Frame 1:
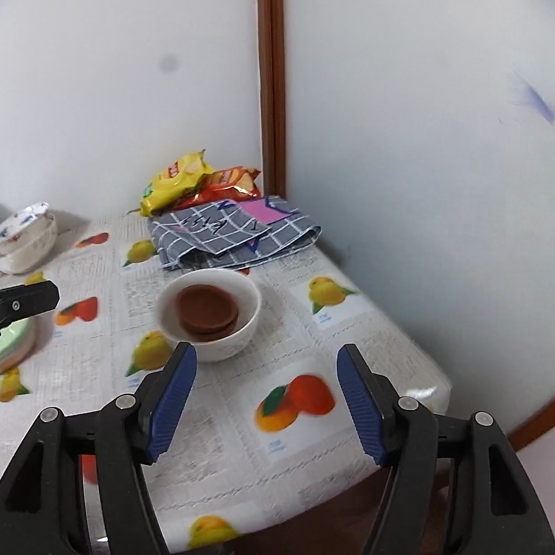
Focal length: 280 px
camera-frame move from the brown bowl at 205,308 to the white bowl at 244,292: 1.7 in to the right, 0.7 in up and 0.9 in forward
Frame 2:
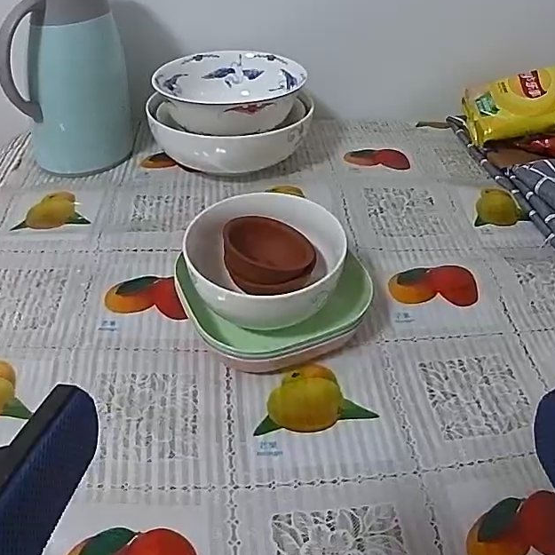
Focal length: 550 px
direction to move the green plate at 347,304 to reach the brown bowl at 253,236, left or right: left
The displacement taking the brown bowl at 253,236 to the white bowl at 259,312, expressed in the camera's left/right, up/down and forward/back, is 0.4 in to the right, 2.1 in down and 2.4 in back.
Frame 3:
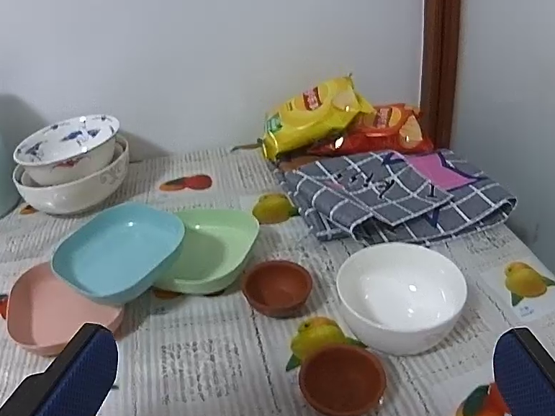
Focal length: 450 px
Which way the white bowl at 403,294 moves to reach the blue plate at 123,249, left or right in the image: left.
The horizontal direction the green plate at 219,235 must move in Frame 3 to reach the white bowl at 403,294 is right.
